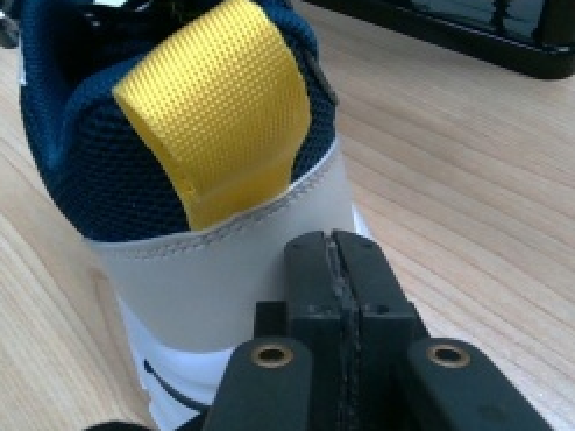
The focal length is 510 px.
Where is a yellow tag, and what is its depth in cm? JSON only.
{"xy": [213, 99], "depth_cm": 7.8}
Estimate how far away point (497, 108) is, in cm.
20.7
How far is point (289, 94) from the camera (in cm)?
8.3
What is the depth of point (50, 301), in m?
0.185
